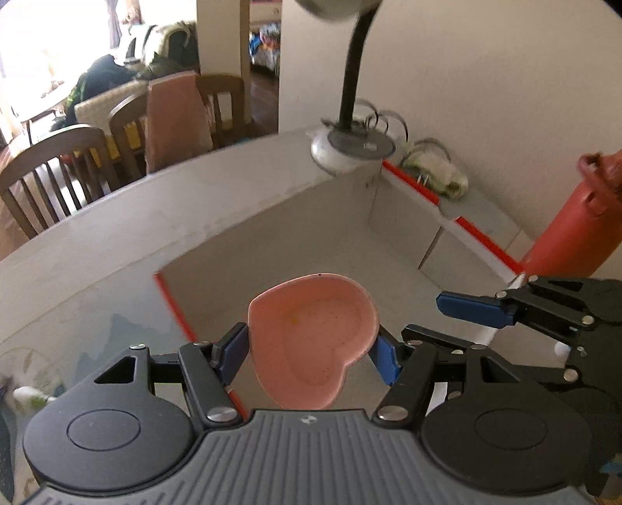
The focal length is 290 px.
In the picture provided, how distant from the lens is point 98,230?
0.369 meters

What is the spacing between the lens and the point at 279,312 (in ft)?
0.466

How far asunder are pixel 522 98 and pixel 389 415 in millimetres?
571

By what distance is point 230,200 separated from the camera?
42.1cm

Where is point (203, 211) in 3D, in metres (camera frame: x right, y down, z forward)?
(-0.153, -0.069, 0.404)

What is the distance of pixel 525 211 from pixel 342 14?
0.490m

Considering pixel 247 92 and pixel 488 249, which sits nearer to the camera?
pixel 488 249

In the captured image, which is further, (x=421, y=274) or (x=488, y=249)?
(x=421, y=274)

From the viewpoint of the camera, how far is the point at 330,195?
30.6cm

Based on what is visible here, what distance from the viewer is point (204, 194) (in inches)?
16.83

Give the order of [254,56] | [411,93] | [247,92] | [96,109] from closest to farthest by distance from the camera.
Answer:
[411,93]
[96,109]
[247,92]
[254,56]

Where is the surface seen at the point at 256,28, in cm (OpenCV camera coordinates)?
(-67.0, -301.0, 289.6)

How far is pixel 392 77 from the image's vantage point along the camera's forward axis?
575 mm

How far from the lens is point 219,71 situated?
160.1 cm

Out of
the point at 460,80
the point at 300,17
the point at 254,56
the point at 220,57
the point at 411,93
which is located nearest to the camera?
the point at 460,80

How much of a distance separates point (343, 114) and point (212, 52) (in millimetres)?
1599

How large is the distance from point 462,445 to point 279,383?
0.100 m

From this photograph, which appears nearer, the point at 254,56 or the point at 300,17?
the point at 300,17

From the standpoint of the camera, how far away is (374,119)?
555mm

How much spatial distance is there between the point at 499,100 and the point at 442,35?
0.179 meters

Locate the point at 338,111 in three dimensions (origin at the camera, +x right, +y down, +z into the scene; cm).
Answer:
(9.0, -43.8, 78.7)

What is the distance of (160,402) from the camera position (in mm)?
61

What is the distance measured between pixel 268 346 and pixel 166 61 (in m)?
1.843
